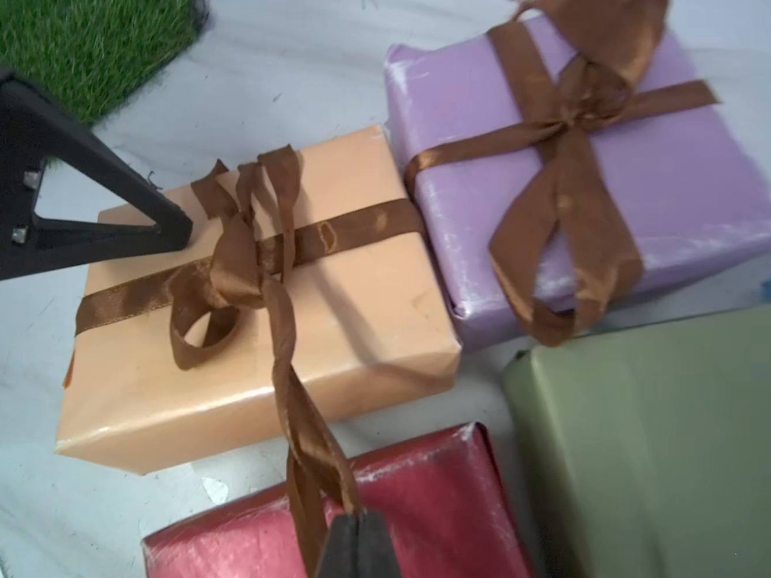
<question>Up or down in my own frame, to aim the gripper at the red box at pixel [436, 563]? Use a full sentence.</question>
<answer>To aim directly at the red box at pixel [436, 563], the end effector must shift, in its own frame, down.</answer>
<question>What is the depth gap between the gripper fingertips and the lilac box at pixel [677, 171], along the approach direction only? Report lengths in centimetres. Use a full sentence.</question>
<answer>The along-axis distance from the fingertips to the lilac box at pixel [677, 171] works out to 10.6 cm.</answer>
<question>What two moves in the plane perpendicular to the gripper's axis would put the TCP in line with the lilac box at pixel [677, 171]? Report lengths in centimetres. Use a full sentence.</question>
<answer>To line the gripper up with the lilac box at pixel [677, 171] in its own frame, it should move 13.2 cm to the right and 6.5 cm up.</answer>
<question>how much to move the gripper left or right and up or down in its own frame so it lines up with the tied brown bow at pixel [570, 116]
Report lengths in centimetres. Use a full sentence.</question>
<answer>The in-plane displacement from the gripper axis to the tied brown bow at pixel [570, 116] amounts to 9.2 cm to the right and 8.3 cm up.</answer>
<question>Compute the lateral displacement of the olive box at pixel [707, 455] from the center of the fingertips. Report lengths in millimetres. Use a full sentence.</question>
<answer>The left-right offset of the olive box at pixel [707, 455] with respect to the end effector is 128 mm to the right.</answer>
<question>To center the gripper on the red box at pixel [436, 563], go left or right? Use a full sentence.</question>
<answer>To line up with the red box at pixel [436, 563], the gripper must shift right.</answer>
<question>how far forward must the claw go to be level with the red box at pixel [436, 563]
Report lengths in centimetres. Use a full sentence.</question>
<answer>The fingertips would draw level with the red box at pixel [436, 563] after a forward move of 2.1 cm.</answer>
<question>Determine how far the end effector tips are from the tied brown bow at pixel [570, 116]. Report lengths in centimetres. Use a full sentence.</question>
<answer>The tied brown bow at pixel [570, 116] is located 17.5 cm from the end effector's fingertips.</answer>
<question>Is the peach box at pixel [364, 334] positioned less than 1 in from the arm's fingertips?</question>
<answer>no</answer>
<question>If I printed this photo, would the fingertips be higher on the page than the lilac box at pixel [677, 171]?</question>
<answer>No.</answer>
